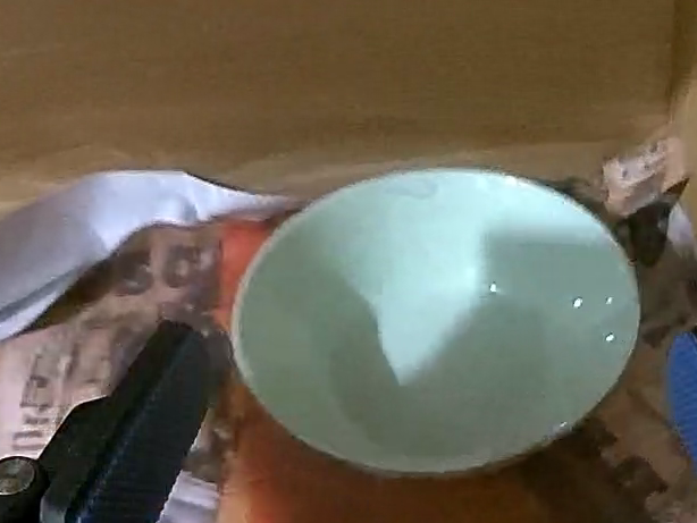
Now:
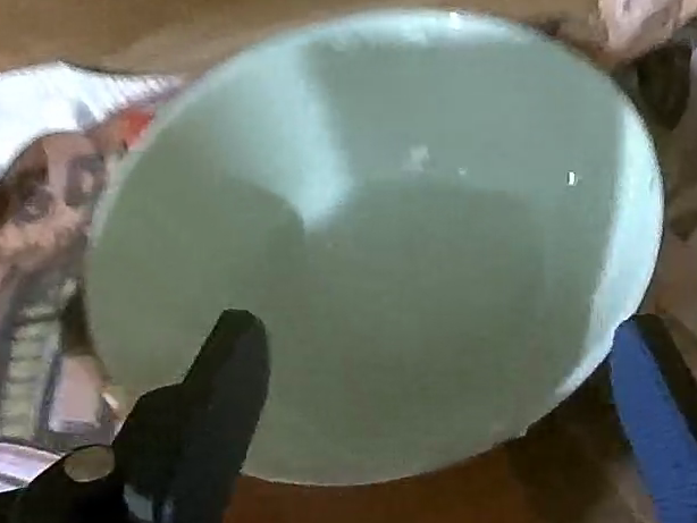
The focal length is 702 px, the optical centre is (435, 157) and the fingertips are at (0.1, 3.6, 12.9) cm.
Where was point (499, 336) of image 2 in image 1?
[521, 401]
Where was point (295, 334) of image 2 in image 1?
[372, 392]
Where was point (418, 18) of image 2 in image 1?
[474, 177]
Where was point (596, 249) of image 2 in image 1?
[587, 346]
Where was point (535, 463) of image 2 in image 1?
[545, 485]
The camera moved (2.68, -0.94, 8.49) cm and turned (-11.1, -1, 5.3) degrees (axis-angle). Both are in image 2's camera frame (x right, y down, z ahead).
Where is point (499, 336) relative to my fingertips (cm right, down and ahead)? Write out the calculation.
Same point in image 1: (521, 401)
Lens distortion: too large to triangulate
Depth ≈ 18.9 cm
Right of the camera ≈ 1.8 cm
Down from the camera ≈ 5.0 cm
Offset = (right, down, depth) − fingertips = (1.8, 5.0, 18.9) − (0.1, 3.6, 12.9) = (1.7, 1.4, 6.0) cm
Between the fingers? no
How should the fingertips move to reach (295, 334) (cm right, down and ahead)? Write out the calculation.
Same point in image 1: (372, 392)
Lens distortion: small
Without the rotation = (372, 392) rotated by (11.1, 1, -5.3) degrees = (402, 252)
Parallax in x = 402 − 295 = 107 px
Pixels from centre = 402 − 435 = -33 px
Depth = (focal length × move right − pixels from centre × move ahead) / parallax = (702 × 2.68 − (-33) × 8.49) / 107 = (1881.36 − (-280.17)) / 107 = 2161.53 / 107 = 20.2 cm
Right of the camera ≈ -4.2 cm
Down from the camera ≈ 5.3 cm
Offset = (right, down, depth) − fingertips = (-4.2, 5.3, 20.2) − (0.1, 3.6, 12.9) = (-4.3, 1.7, 7.3) cm
Between the fingers? no
